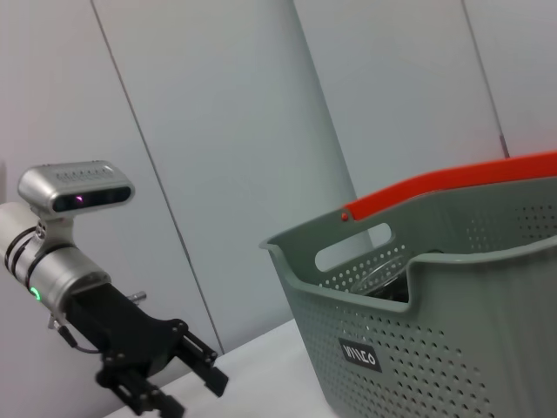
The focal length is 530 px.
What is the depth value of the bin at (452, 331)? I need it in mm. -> 314 mm
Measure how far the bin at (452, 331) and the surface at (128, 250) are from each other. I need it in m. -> 0.625 m
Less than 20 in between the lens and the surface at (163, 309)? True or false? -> false
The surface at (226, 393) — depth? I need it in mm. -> 699 mm
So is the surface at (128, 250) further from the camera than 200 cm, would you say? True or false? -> false
